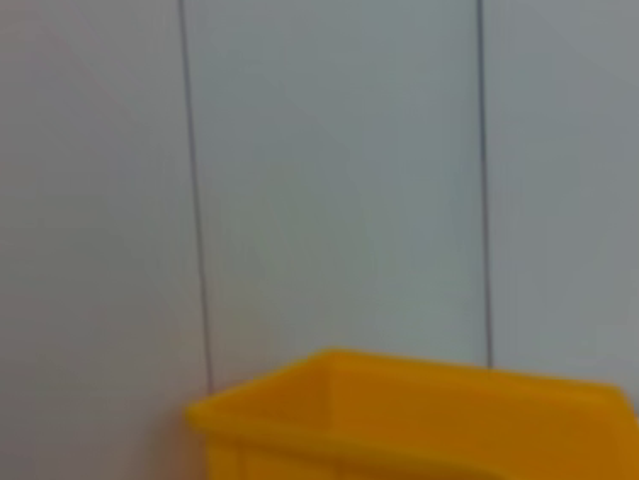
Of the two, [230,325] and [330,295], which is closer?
[230,325]

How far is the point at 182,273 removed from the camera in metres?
0.591

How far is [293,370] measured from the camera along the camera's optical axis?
624mm

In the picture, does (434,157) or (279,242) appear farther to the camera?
(434,157)

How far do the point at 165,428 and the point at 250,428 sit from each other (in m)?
0.073

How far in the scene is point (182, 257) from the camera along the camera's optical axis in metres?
0.591

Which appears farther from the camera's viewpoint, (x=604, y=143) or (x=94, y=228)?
(x=604, y=143)

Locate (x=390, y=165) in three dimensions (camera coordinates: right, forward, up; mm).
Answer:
(54, 802, 57)

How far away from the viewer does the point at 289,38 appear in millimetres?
681

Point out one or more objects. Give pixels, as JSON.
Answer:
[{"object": "trash can", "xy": [439, 448]}]

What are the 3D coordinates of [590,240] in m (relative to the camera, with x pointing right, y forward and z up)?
(0.228, 0.900, -0.001)

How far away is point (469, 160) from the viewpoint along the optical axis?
92.8 cm

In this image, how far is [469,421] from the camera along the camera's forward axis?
23.75 inches

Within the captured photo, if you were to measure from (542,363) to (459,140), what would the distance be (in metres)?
0.213

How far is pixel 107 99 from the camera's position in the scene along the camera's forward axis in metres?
0.537

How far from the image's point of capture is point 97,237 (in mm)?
533

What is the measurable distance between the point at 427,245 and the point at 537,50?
193 millimetres

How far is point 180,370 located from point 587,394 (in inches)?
8.76
